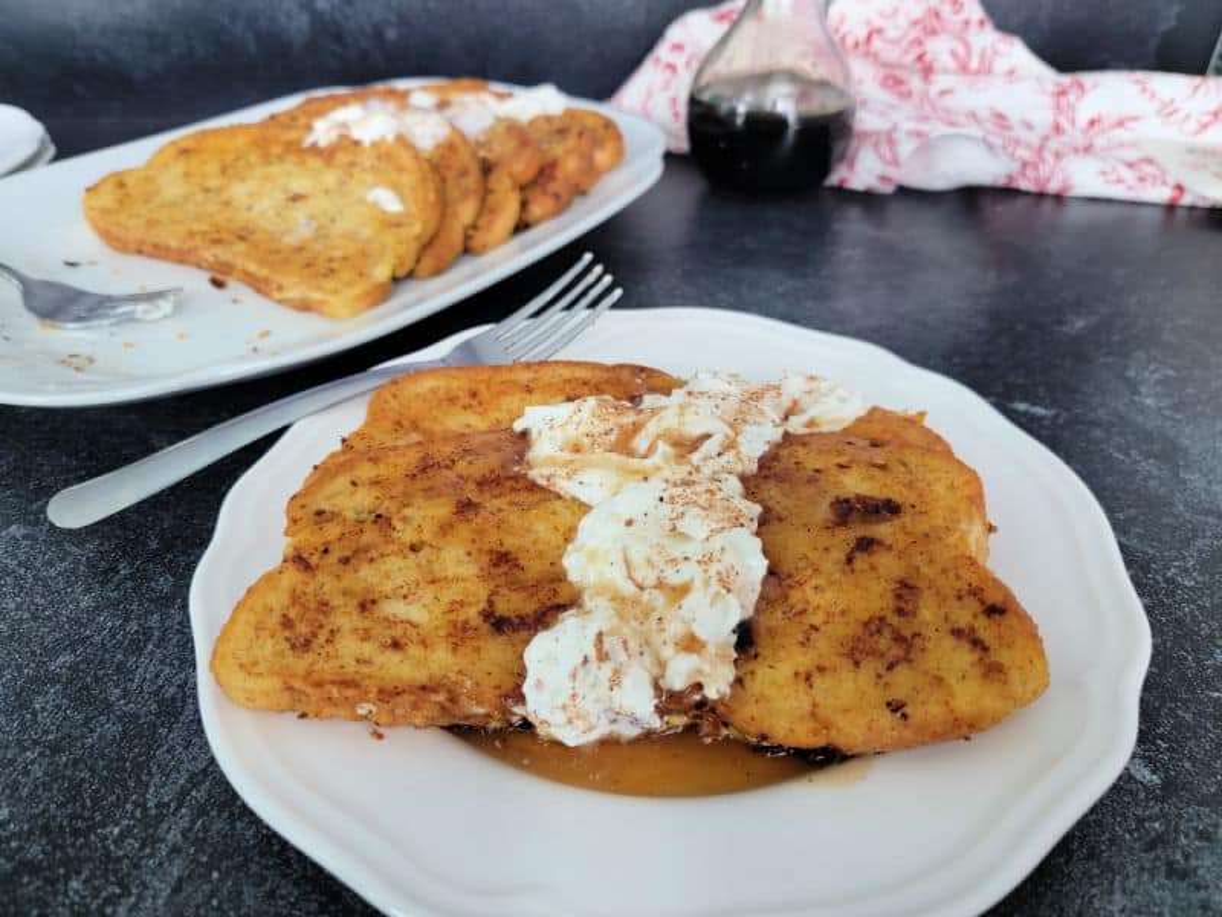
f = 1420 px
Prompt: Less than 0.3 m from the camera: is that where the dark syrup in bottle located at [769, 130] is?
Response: No.

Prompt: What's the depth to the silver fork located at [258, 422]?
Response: Around 38.0 cm.

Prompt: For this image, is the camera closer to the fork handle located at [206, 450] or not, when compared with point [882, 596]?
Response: No.

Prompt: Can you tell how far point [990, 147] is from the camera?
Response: Around 62.7 cm.

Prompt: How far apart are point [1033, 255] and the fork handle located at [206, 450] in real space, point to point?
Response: About 35.4 cm apart.

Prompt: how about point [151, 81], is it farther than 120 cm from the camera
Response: No.

